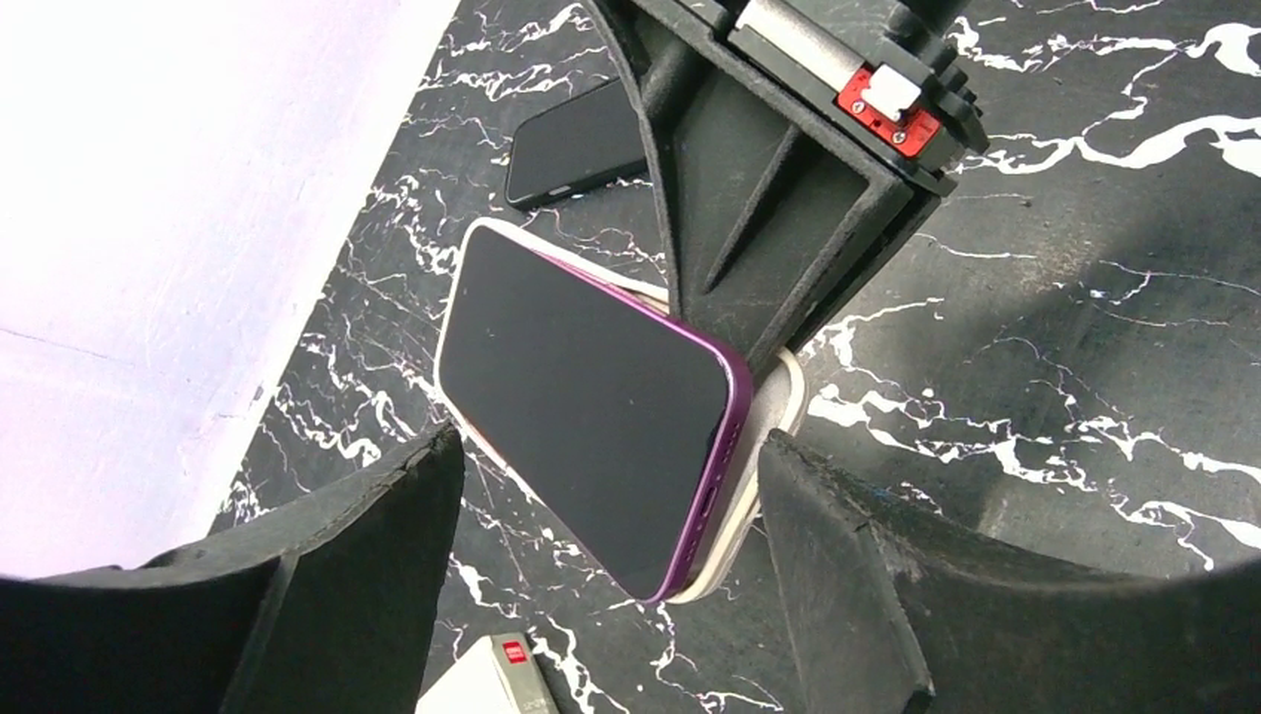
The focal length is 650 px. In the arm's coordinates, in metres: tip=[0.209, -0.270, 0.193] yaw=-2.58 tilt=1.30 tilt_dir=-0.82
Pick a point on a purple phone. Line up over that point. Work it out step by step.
Purple phone: at (594, 393)
Going straight down, the gripper lands at: (650, 454)
Gap right in the image ~ -0.021 m
Gap up in the image ~ 0.020 m
Image right, in the arm's axes = (cos(yaw), sin(yaw)) = (cos(-2.58), sin(-2.58)) = (-0.846, -0.533)
Image up, in the arm's axes = (-sin(yaw), cos(yaw)) = (0.533, -0.846)
Move = gap right * image right + gap up * image up = -0.021 * (-0.846, -0.533) + 0.020 * (0.533, -0.846) = (0.028, -0.006) m
New position = tip + move = (0.209, -0.270) + (0.028, -0.006) = (0.237, -0.276) m
Length of the move = sqrt(0.028**2 + (-0.006)**2) = 0.029 m
Lined up before the move (within 0.02 m)? 0.029 >= 0.02, so no
